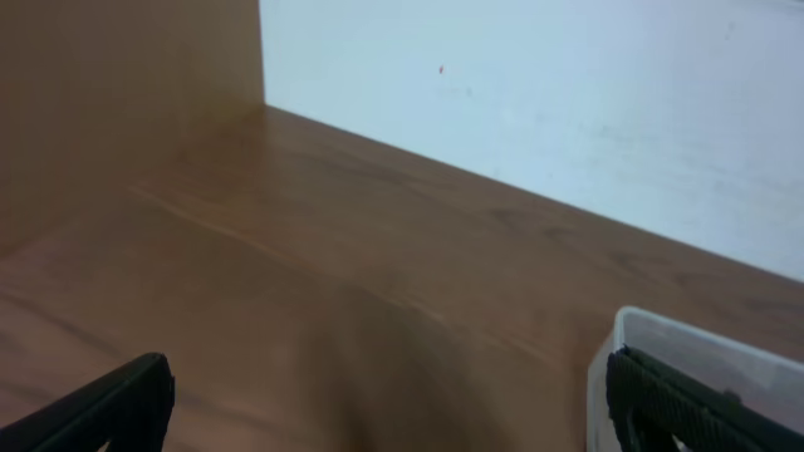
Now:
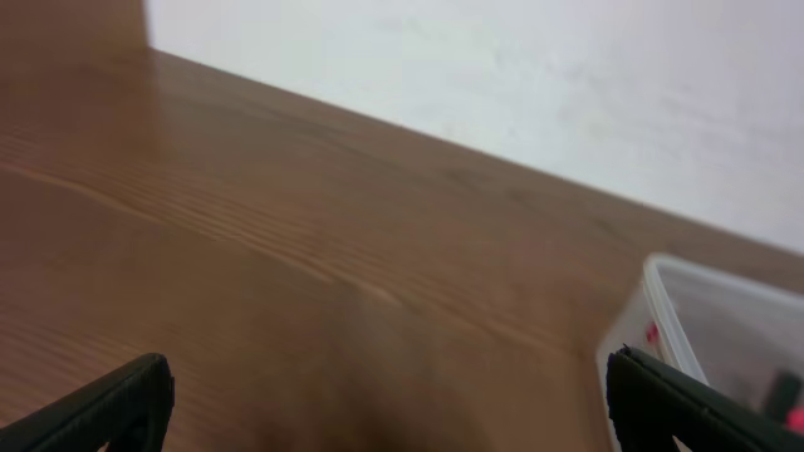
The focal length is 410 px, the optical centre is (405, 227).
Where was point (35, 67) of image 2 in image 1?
[200, 136]
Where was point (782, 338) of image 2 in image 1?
[724, 369]
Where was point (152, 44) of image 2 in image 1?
[266, 100]
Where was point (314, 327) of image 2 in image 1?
[393, 339]
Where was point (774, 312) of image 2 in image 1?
[715, 351]
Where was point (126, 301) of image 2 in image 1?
[282, 318]
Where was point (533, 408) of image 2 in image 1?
[533, 402]
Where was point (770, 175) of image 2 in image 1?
[782, 220]
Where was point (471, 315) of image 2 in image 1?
[499, 335]
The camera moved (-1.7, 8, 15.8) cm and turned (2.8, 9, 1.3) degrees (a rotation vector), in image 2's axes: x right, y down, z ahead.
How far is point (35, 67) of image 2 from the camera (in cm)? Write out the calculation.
Same point in image 1: (200, 136)
Lens distortion: small
Corrected for the turn = (200, 136) rotated by (-2.8, -9, -1.3) degrees = (112, 155)
Shift in y = 155 - 67 = 88 px
Pixels from centre = 155 - 227 = -72 px
Depth = (focal length * move down - pixels from centre * move ahead) / shift = (410 * 8 - (-72) * 15.8) / 88 = (3280 - (-1137.6)) / 88 = 4417.6 / 88 = 50.2 cm
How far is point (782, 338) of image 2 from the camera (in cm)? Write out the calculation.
Same point in image 1: (724, 369)
Lens distortion: small
Corrected for the turn = (724, 369) rotated by (-2.8, -9, -1.3) degrees = (638, 370)
Shift in x = 638 - 782 = -144 px
Pixels from centre = 638 - 405 = 233 px
Depth = (focal length * move right - pixels from centre * move ahead) / shift = (410 * (-1.7) - 233 * 15.8) / (-144) = (-697 - 3681.4) / (-144) = -4378.4 / (-144) = 30.4 cm
